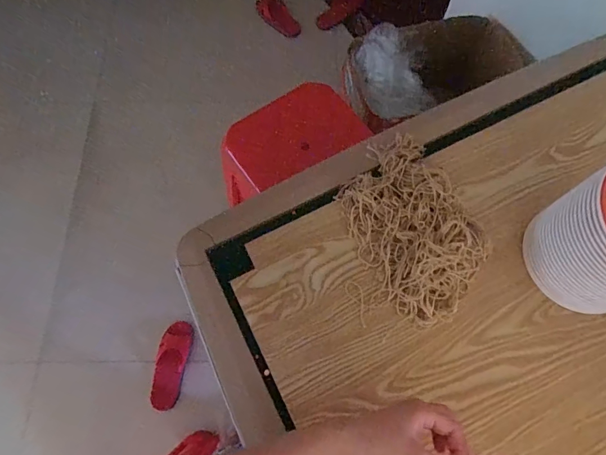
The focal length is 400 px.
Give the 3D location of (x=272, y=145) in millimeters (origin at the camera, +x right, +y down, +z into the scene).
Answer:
(-66, -175, 857)

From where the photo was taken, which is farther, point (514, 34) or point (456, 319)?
point (514, 34)

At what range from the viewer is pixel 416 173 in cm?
60.3

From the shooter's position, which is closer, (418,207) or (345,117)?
(418,207)

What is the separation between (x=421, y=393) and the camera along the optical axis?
0.53 meters

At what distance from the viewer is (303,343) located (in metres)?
0.56

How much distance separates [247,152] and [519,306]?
57.1 cm

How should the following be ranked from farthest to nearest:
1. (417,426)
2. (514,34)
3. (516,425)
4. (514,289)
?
(514,34), (514,289), (516,425), (417,426)

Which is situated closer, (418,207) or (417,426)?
(417,426)

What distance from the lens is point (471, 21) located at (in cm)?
105.1

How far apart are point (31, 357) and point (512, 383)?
1508 mm

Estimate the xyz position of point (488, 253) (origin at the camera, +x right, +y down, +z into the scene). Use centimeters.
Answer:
(27.3, 3.9, 59.1)

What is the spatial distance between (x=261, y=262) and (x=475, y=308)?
0.31 m

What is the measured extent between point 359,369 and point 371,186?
26.3 cm

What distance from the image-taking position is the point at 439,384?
53.5 centimetres

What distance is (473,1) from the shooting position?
104.1cm

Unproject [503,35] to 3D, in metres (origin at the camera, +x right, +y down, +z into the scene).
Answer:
(0.521, -0.500, 1.045)

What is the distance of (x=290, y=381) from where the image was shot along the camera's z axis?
540 millimetres

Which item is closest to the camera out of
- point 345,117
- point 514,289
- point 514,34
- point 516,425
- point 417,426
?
point 417,426

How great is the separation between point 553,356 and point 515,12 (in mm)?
880

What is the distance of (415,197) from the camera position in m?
0.58

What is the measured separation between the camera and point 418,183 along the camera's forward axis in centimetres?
59.2

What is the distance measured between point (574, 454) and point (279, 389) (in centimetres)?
37.9
